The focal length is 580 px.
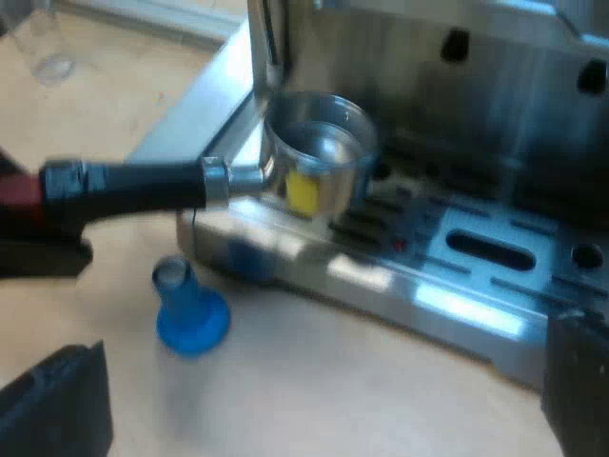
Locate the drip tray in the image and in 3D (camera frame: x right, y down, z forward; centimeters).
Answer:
(476,276), at (10.1, 2.3, 36.1)

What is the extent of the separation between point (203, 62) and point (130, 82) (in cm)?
7.4

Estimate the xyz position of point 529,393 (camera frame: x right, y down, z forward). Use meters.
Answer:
(0.137, 0.098, 0.372)

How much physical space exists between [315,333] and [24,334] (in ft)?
0.686

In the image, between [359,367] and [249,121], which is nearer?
[359,367]

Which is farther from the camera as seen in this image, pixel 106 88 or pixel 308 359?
pixel 106 88

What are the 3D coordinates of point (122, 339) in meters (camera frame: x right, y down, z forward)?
(-0.135, 0.071, 0.413)

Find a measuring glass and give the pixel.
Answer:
(44, 43)

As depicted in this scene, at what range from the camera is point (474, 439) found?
0.358m

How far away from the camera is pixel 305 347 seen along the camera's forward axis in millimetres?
401

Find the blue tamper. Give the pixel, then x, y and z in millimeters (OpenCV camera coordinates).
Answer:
[189,315], at (-81, 50, 380)

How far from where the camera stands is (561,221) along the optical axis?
37.9 cm

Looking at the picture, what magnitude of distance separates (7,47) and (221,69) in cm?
28.6

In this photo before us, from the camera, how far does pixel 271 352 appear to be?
40.0cm

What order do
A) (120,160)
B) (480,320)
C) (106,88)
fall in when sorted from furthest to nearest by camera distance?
(106,88) → (120,160) → (480,320)

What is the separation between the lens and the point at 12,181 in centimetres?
26.6

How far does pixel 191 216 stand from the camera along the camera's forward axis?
404 millimetres

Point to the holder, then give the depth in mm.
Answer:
(319, 167), 273 mm

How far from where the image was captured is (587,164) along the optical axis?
1.249 feet

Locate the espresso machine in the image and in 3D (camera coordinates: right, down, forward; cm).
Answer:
(495, 104), at (11.8, -8.7, 37.8)

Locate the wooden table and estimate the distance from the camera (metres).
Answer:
(362, 382), 0.383 metres

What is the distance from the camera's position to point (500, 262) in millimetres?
380

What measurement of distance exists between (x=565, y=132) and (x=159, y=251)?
11.91 inches
